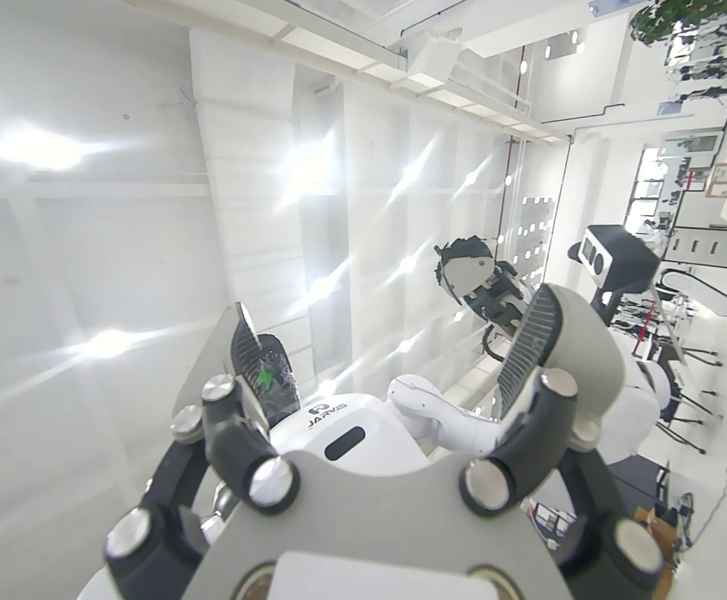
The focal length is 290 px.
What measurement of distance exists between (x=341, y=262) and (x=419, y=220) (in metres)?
1.931

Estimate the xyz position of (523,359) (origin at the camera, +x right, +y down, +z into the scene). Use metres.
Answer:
(0.056, 0.020, 0.097)

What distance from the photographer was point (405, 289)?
514.5cm

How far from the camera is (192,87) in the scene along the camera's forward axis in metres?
2.351

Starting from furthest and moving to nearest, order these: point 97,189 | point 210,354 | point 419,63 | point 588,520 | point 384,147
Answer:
point 384,147 > point 419,63 > point 97,189 > point 210,354 > point 588,520

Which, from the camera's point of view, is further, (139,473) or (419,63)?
(139,473)

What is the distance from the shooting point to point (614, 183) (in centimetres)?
523.3

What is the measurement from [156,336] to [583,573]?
333.5cm

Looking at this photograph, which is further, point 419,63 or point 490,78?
point 490,78

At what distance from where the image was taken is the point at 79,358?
2.401 metres

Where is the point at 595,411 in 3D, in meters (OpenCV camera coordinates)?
(0.068, 0.032, 0.081)

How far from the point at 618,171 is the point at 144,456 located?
28.175 feet

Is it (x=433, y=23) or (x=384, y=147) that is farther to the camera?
(x=384, y=147)

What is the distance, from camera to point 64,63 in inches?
76.79

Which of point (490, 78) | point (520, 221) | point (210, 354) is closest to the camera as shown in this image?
point (210, 354)

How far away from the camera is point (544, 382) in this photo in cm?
7.9

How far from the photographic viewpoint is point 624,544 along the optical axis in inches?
2.40

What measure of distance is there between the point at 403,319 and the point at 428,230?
174.4cm

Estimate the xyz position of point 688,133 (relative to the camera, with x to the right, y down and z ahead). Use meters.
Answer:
(5.472, -2.808, 4.200)

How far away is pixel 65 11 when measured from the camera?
1872mm

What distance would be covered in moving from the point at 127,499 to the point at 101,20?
414.9 centimetres

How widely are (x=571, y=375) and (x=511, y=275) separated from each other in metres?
0.258

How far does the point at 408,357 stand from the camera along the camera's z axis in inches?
225.43
